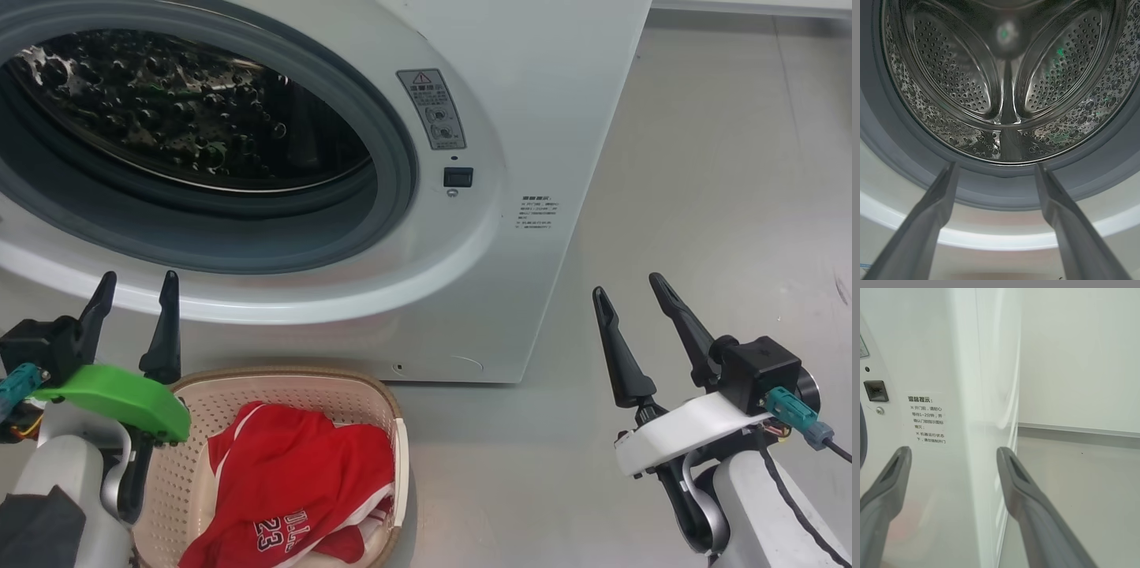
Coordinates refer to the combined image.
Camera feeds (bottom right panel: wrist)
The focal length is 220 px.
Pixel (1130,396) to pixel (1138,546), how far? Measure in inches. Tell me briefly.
That's roughly 17.4 inches.
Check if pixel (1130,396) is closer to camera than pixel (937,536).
nope
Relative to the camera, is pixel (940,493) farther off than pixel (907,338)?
yep
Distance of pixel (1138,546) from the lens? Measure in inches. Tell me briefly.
Depth: 22.5 inches.
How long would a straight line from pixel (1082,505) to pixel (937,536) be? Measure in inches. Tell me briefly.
Close to 20.1 inches.
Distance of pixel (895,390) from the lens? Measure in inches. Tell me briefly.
6.6 inches.
